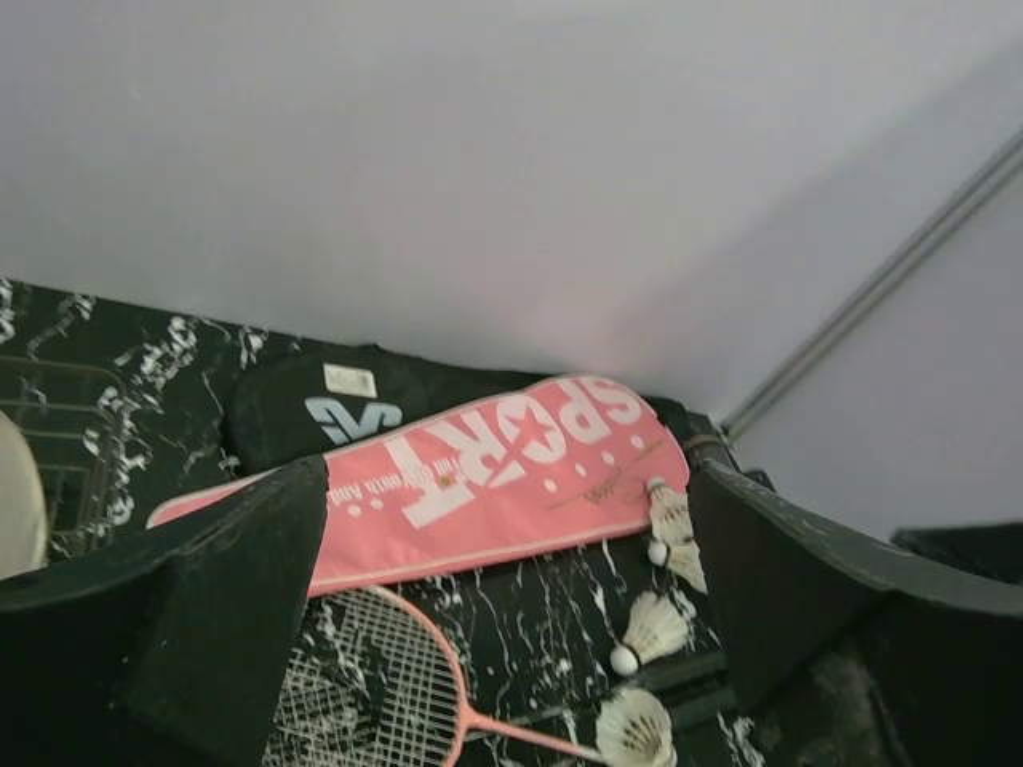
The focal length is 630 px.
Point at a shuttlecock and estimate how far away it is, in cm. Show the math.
Position in the image: (659, 630)
Edges: (627, 629), (677, 650)
Span in the image = sqrt((677 - 627)^2 + (650 - 629)^2) = 54 px
Real span ≈ 5.5 cm
Depth = focal length * real span / span in the image = 630 * 5.5 / 54 = 64.2 cm
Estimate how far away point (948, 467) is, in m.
0.822
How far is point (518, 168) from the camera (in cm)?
65.5
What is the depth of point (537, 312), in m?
0.822
